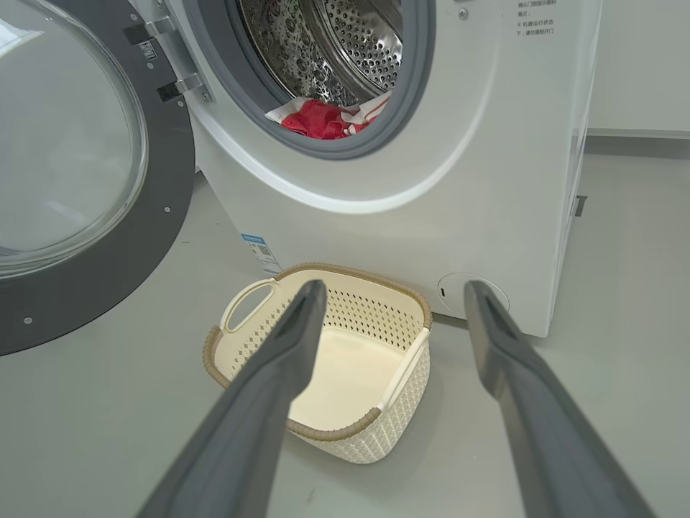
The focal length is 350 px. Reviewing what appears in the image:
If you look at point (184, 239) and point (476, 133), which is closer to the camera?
point (476, 133)

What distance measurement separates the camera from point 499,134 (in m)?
0.351

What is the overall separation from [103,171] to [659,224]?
3.011 feet

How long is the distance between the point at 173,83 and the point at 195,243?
24.84 inches

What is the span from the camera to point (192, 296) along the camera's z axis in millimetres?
876

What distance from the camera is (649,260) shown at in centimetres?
57.8

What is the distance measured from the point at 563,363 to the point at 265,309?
1.493 feet

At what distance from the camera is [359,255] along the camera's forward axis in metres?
0.578

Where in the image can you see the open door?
[64,288]

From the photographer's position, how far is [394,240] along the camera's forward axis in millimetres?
516

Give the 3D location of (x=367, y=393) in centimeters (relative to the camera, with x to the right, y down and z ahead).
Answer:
(3.4, 20.6, 53.4)

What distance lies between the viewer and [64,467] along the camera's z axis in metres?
0.581

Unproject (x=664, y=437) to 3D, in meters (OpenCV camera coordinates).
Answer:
(0.385, 0.215, 0.370)

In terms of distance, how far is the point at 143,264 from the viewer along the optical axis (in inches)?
19.96

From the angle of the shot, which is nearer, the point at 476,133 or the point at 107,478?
the point at 476,133

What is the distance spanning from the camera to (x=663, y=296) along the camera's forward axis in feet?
1.695

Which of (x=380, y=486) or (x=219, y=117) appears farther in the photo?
(x=219, y=117)

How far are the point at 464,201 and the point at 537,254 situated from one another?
111mm
